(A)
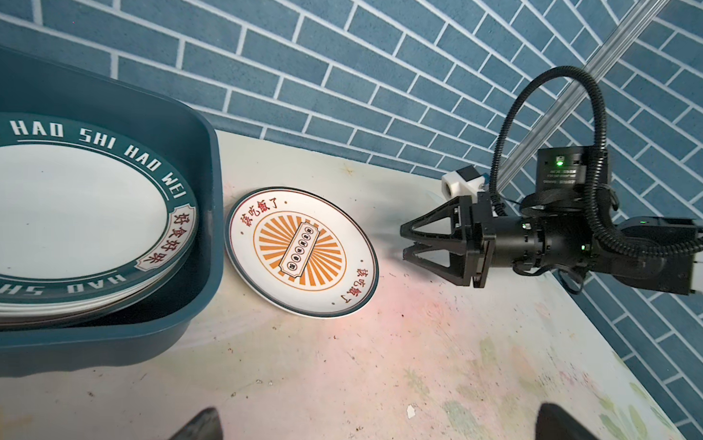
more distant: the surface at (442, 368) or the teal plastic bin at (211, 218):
the surface at (442, 368)
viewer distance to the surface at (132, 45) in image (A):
0.404 m
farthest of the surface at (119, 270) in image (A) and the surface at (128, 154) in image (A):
the surface at (128, 154) in image (A)
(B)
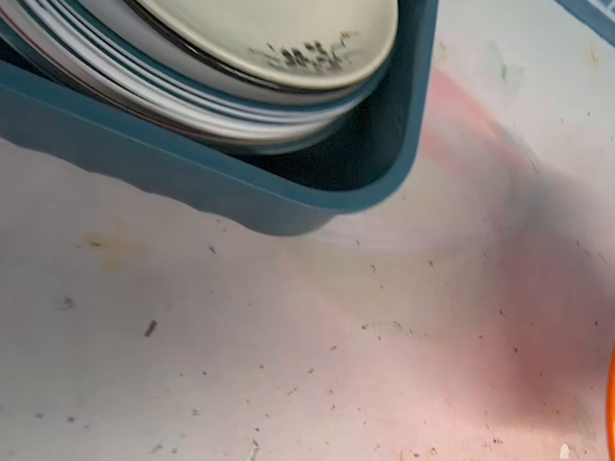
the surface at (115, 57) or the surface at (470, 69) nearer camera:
the surface at (115, 57)
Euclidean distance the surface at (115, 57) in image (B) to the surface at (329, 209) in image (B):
0.098 m
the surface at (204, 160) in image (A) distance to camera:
0.339 m
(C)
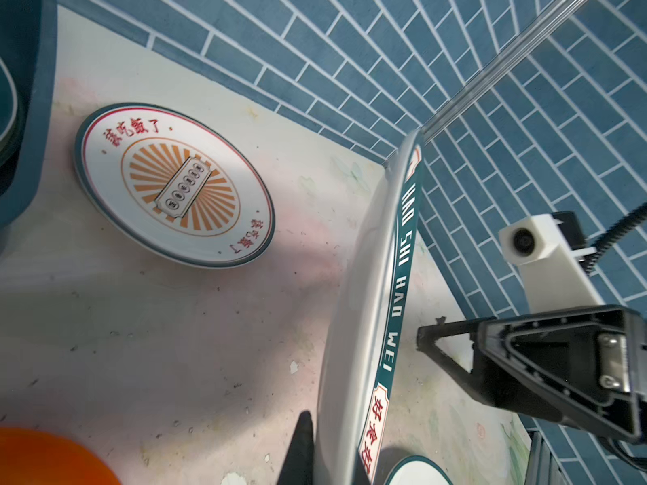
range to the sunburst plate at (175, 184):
0.272 m
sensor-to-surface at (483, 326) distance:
0.151 m
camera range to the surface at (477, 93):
0.725 m
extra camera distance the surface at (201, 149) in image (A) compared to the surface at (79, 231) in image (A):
0.083 m
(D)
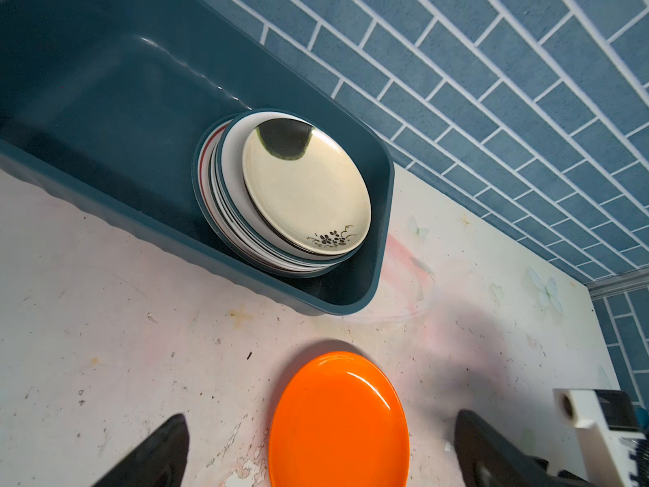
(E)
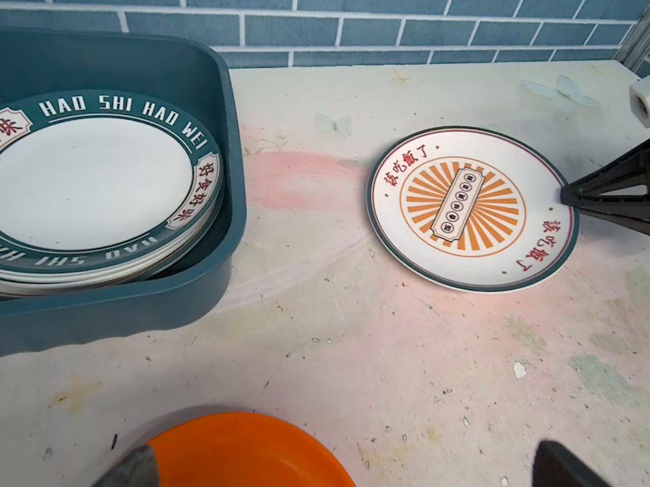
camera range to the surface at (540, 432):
0.246 m
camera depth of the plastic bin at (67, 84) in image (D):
0.270 m
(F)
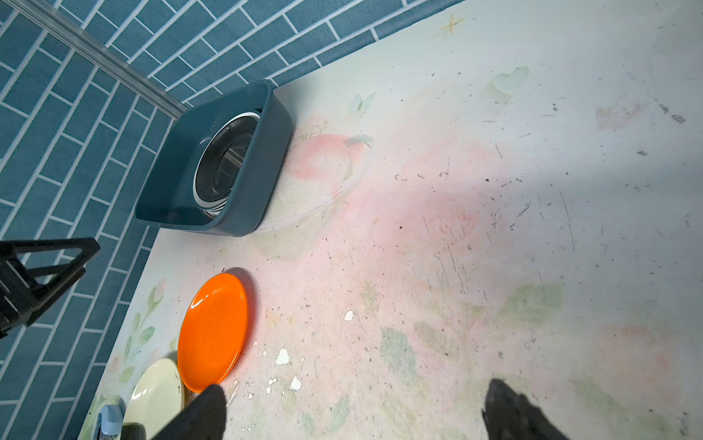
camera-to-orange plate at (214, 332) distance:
0.398 m
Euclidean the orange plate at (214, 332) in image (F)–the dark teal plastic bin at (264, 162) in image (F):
0.247 m
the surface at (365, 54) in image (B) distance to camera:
0.259 m
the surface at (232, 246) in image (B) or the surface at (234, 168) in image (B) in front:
the surface at (234, 168) in image (B)
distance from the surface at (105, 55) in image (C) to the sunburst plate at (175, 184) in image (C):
0.164 m
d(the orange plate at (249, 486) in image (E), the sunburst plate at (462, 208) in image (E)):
0.259 m
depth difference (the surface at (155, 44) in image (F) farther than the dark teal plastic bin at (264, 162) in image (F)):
0.167 m
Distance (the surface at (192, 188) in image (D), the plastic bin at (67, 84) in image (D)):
0.139 m
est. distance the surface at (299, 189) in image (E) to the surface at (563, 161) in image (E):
0.324 m
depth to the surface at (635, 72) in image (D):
0.377 m
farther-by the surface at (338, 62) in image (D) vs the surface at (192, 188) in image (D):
0.130 m
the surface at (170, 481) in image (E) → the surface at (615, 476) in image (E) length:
0.266 m
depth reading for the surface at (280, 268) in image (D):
0.274 m
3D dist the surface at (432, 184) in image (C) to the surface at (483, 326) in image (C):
0.709 m
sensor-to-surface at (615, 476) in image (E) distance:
0.234 m
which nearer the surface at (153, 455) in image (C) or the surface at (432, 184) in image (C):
the surface at (153, 455) in image (C)
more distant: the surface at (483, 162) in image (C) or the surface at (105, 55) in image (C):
the surface at (483, 162) in image (C)
